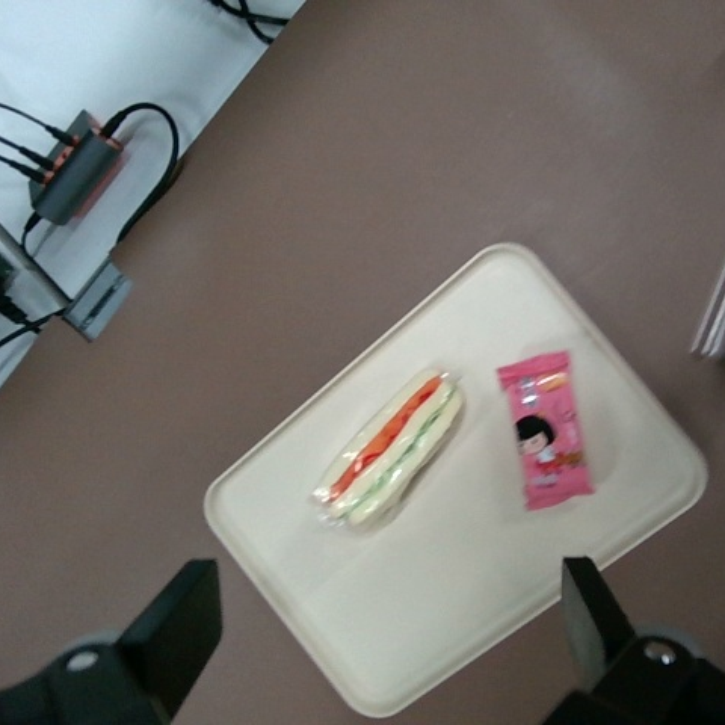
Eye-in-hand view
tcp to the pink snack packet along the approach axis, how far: 0.295 meters
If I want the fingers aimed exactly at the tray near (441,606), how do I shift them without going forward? right: 0.016 meters; down: 0.206 meters
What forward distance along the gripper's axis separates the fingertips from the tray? 0.334 meters
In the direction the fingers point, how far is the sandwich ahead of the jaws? 0.337 meters
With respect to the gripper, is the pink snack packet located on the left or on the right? right
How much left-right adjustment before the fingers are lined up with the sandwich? left: 0.027 meters
